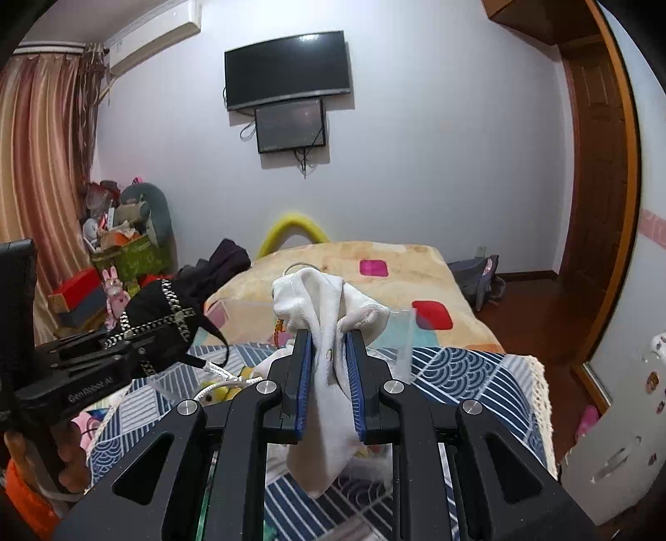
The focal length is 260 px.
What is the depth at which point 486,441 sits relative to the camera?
0.169 feet

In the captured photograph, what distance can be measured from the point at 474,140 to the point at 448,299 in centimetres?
126.3

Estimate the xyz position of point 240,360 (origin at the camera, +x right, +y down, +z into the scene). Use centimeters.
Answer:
(-11.8, 11.5, 32.8)

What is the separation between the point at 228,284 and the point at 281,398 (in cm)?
70.2

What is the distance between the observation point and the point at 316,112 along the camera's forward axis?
3.947ft

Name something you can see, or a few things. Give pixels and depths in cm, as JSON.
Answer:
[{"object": "blue patterned cover", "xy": [458, 375], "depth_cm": 24.3}, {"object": "white drawstring pouch", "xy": [329, 308], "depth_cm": 12.4}]

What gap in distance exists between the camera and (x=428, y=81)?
1.11 meters

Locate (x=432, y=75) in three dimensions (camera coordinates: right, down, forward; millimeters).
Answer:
(635, -1201, 1091)

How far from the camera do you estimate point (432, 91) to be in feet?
3.74

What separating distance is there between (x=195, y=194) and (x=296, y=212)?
0.71 meters

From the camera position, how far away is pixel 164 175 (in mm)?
1447

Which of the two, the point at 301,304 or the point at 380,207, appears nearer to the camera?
the point at 301,304

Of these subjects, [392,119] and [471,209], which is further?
[471,209]

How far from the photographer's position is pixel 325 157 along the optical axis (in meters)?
1.39

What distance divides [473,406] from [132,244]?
1.75 metres

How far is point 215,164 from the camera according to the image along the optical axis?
1420 mm

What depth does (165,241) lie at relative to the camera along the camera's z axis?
1.54m
